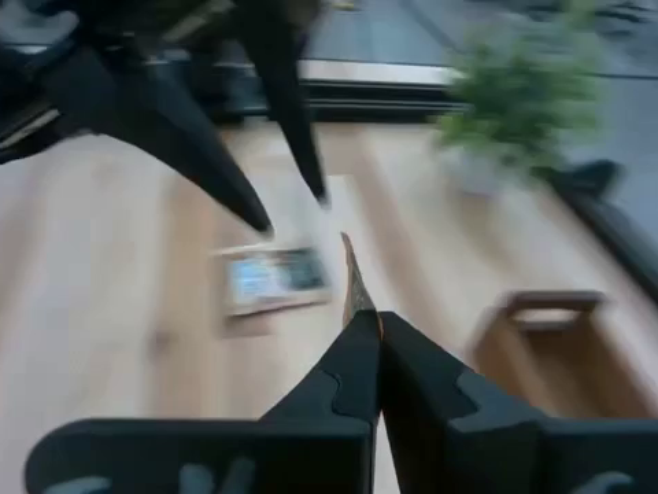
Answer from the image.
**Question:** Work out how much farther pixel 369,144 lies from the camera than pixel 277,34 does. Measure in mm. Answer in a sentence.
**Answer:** The range offset of pixel 369,144 beyond pixel 277,34 is 369 mm.

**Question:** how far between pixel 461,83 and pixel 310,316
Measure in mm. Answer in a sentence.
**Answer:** Pixel 461,83 and pixel 310,316 are 245 mm apart.

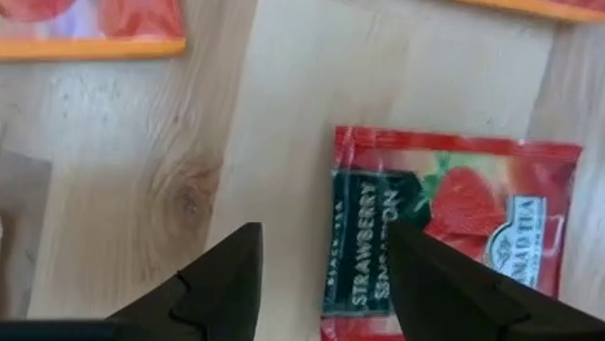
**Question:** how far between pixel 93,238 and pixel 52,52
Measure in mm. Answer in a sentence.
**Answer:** Pixel 93,238 and pixel 52,52 are 48 mm apart.

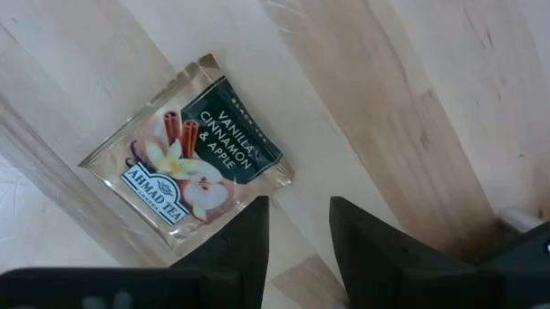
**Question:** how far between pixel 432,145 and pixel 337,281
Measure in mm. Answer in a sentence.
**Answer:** Pixel 432,145 and pixel 337,281 are 86 mm apart.

